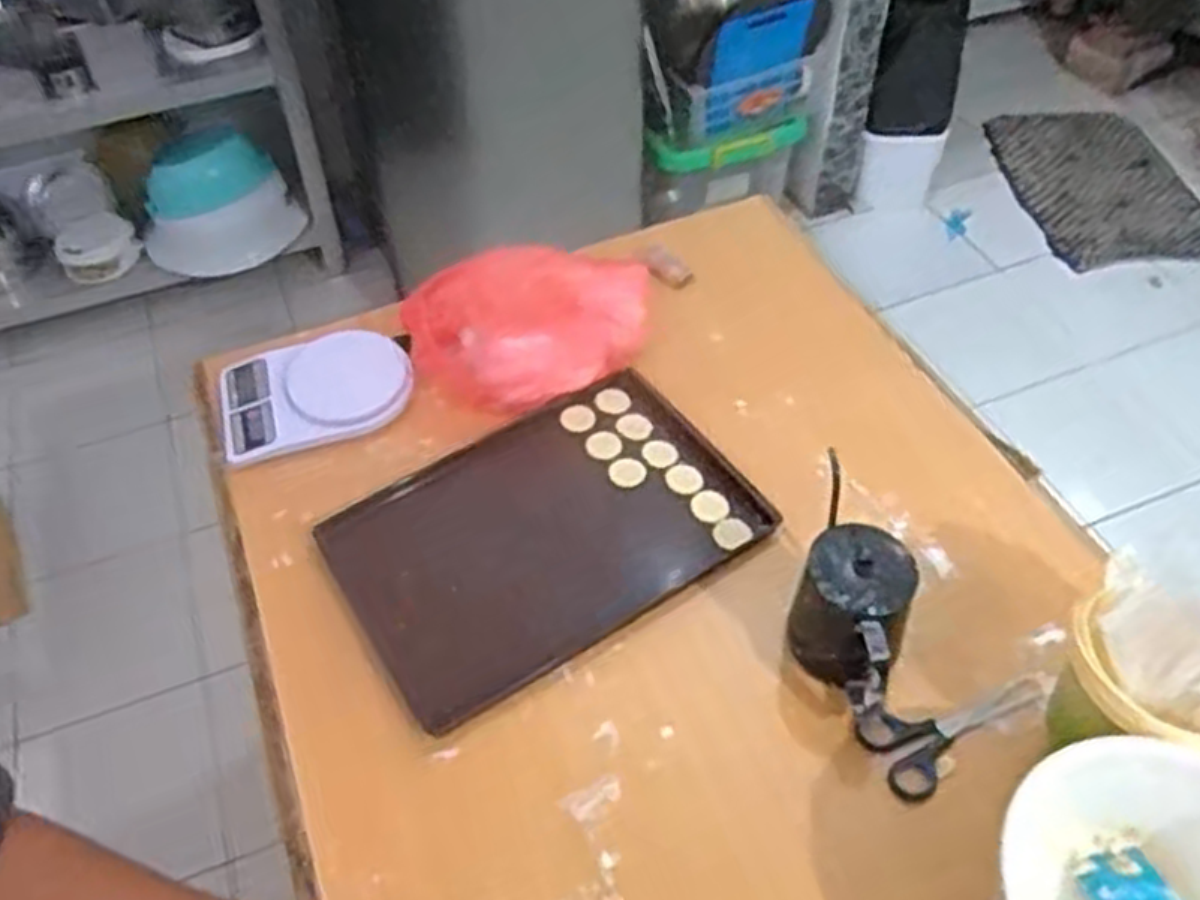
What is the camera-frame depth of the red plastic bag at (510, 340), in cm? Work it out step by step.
Edges: (416, 367), (650, 273)
Physical size across the line of sight: about 27.0 cm
Size in the image = sqrt((650 - 416)^2 + (367 - 273)^2) = 252 px
Focal length: about 1020 px
Depth = focal length * physical size / size in the image = 1020 * 27.0 / 252 = 109.3 cm
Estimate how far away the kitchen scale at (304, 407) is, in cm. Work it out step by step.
Edges: (219, 419), (413, 369)
Physical size across the line of sight: about 20.9 cm
Size in the image = sqrt((413 - 219)^2 + (419 - 369)^2) = 200 px
Depth = focal length * physical size / size in the image = 1020 * 20.9 / 200 = 106.6 cm
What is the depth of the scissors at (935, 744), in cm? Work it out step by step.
Edges: (853, 719), (1044, 704)
Physical size across the line of sight: about 14.8 cm
Size in the image = sqrt((1044 - 853)^2 + (719 - 704)^2) = 192 px
Depth = focal length * physical size / size in the image = 1020 * 14.8 / 192 = 78.6 cm
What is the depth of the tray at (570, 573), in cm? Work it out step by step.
Edges: (367, 641), (708, 438)
Physical size across the line of sight: about 37.0 cm
Size in the image = sqrt((708 - 367)^2 + (641 - 438)^2) = 397 px
Depth = focal length * physical size / size in the image = 1020 * 37.0 / 397 = 95.1 cm
